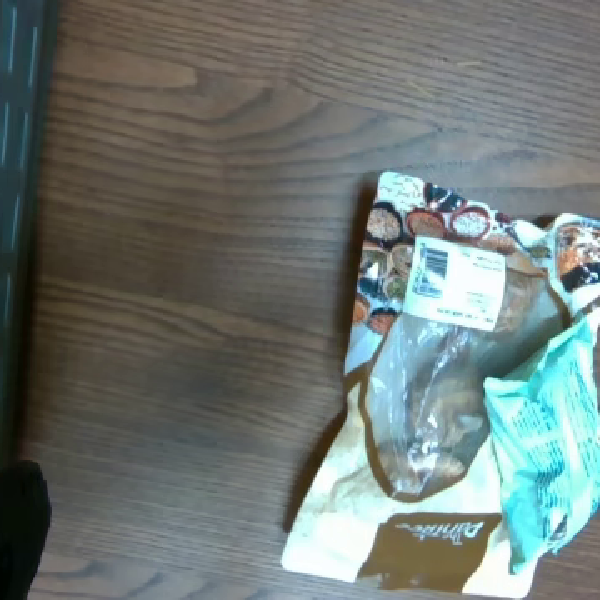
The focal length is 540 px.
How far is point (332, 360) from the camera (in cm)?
30.7
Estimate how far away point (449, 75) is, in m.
0.289
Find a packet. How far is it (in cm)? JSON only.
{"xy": [462, 480], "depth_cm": 29.3}
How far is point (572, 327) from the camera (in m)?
0.294
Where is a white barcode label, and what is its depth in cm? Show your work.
Position in the image: (454, 294)
Endpoints: (410, 274), (502, 293)
Apparent size = √((502 − 410)² + (293 − 274)²) = 94 px
Physical size ≈ 4.9 cm
Depth = focal length × physical size / apparent size = 540 × 4.9 / 94 = 28.1 cm
